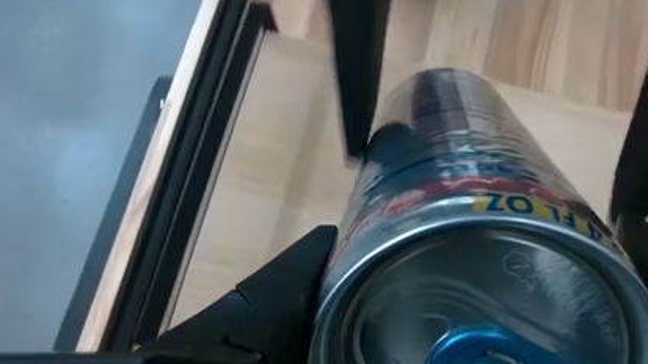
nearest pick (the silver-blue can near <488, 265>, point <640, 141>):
The silver-blue can near <488, 265>
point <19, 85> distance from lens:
151.0 cm
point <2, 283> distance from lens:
137.6 cm
